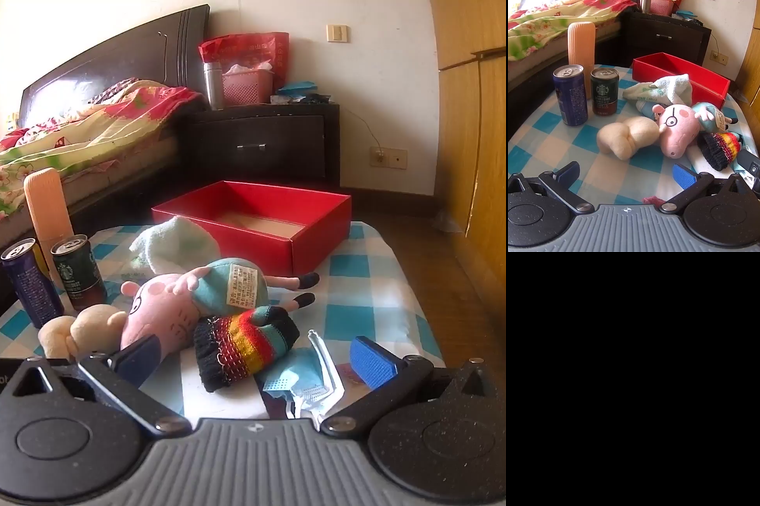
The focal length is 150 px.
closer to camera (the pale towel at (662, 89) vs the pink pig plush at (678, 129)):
the pink pig plush
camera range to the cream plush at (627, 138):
8 inches
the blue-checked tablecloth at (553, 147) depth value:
9 inches
